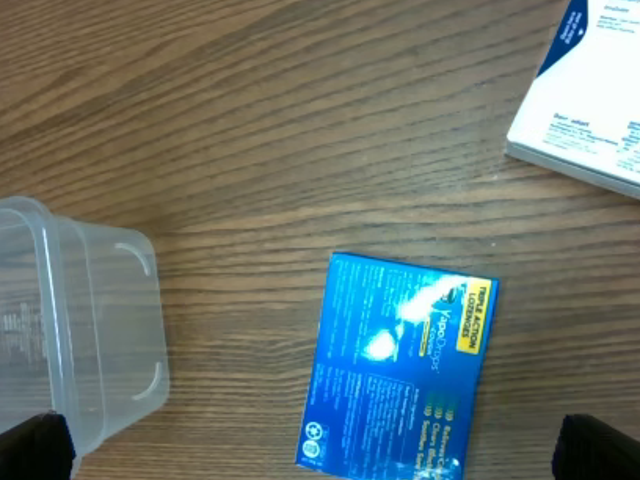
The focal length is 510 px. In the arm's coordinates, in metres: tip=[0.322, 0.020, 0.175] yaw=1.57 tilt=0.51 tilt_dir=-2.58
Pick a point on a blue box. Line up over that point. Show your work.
Blue box: at (407, 314)
Where the gripper would land: (399, 330)
Offset right in the picture ~ 0.003 m
Offset up in the picture ~ 0.008 m
Picture right, in the arm's axes = (cos(yaw), sin(yaw)) = (cos(1.57), sin(1.57)) = (0.001, 1.000)
Picture up, in the arm's axes = (-sin(yaw), cos(yaw)) = (-1.000, 0.001)
Move = offset right * picture right + offset up * picture up = 0.003 * (0.001, 1.000) + 0.008 * (-1.000, 0.001) = (-0.008, 0.003) m
Goal = tip + move = (0.322, 0.020) + (-0.008, 0.003) = (0.314, 0.023) m
Distance to move = sqrt((-0.008)**2 + 0.003**2) = 0.009 m
Lined up to begin with (within 0.02 m)? 0.009 < 0.02, so yes
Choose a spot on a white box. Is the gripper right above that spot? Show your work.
White box: at (629, 118)
Where the gripper would land: (399, 330)
Offset right in the picture ~ 0.094 m
Offset up in the picture ~ 0.092 m
Picture right, in the arm's axes = (cos(yaw), sin(yaw)) = (cos(1.57), sin(1.57)) = (0.001, 1.000)
Picture up, in the arm's axes = (-sin(yaw), cos(yaw)) = (-1.000, 0.001)
Move = offset right * picture right + offset up * picture up = 0.094 * (0.001, 1.000) + 0.092 * (-1.000, 0.001) = (-0.092, 0.094) m
Goal = tip + move = (0.322, 0.020) + (-0.092, 0.094) = (0.230, 0.114) m
Distance to move = sqrt((-0.092)**2 + 0.094**2) = 0.132 m
Lined up (within 0.02 m)? 0.132 >= 0.02, so no
